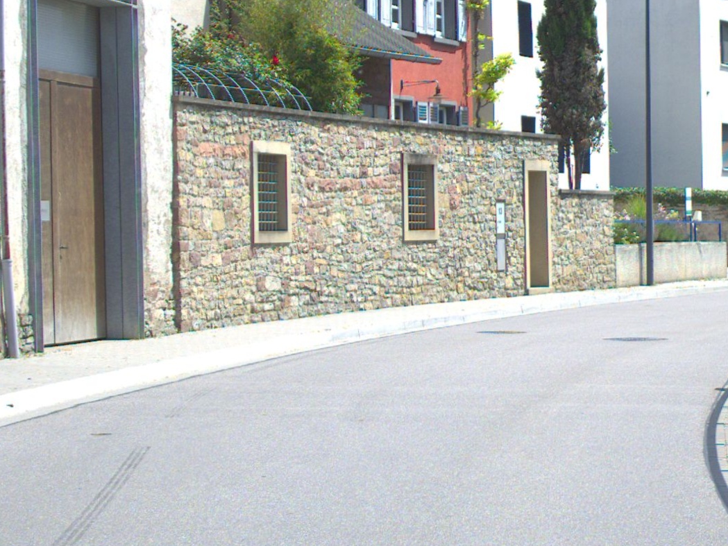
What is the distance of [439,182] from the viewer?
38.8 metres

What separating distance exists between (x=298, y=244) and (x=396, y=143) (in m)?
4.14

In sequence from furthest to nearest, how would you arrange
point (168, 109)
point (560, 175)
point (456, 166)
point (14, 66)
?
point (560, 175)
point (456, 166)
point (168, 109)
point (14, 66)

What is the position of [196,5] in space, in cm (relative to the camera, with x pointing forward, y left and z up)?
(3641, 255, 407)

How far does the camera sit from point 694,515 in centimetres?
1242

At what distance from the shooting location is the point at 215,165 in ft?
100

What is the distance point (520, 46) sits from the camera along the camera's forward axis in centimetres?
4904

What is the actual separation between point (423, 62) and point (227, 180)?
13858 millimetres

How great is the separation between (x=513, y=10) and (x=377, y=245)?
13800mm

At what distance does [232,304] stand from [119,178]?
3.01m

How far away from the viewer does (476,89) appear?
46.7 metres

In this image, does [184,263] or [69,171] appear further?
[184,263]

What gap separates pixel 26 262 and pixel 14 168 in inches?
38.4

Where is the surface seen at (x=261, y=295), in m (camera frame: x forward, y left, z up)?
(31.85, 1.37, -0.29)

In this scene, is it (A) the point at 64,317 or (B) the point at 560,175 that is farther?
(B) the point at 560,175

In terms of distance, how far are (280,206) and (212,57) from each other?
2602 millimetres

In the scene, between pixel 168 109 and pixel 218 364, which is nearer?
pixel 218 364

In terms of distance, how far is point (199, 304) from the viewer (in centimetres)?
2999

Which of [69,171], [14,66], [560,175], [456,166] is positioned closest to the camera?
[14,66]

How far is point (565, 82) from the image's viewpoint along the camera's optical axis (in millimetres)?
46350

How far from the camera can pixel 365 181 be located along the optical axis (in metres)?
35.5

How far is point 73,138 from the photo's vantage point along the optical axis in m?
27.3

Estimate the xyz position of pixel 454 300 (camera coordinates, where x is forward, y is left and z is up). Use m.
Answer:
(38.75, -1.47, -0.44)
